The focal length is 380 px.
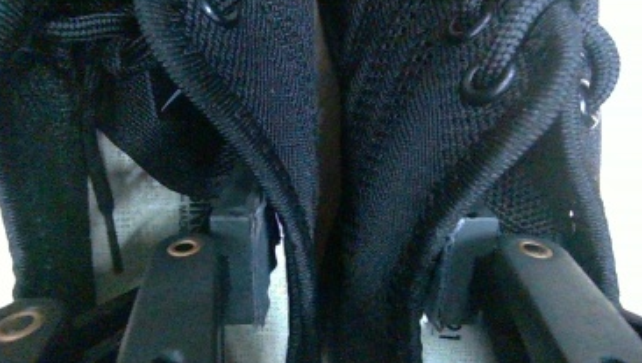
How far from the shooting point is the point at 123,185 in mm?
126

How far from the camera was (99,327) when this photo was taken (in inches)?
2.47

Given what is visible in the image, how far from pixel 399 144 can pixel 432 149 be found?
10 millimetres

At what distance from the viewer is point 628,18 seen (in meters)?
0.18

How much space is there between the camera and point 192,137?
0.347ft

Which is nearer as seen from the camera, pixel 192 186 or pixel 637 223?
pixel 192 186

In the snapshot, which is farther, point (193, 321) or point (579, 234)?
point (579, 234)

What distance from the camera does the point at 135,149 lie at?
116 millimetres

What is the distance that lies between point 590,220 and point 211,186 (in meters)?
0.09

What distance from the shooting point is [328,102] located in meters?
0.14

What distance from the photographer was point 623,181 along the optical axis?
7.02 inches

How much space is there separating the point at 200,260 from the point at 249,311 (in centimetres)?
1.9

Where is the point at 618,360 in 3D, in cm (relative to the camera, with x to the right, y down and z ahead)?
(3.7, 2.2, 5.0)

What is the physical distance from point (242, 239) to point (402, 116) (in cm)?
4.1

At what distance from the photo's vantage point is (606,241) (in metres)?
0.07

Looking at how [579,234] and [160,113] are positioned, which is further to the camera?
[160,113]

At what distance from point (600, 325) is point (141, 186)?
126 mm

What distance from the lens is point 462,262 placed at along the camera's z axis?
75 mm

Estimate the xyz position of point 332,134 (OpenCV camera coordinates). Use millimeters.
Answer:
(4, -18, 143)

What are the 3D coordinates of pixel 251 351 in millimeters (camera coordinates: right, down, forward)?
(-23, 57, 128)

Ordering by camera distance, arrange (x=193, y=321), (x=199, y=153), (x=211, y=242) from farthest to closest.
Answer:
1. (x=199, y=153)
2. (x=211, y=242)
3. (x=193, y=321)

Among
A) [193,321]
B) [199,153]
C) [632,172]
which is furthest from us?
[632,172]

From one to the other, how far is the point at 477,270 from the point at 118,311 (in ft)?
0.22
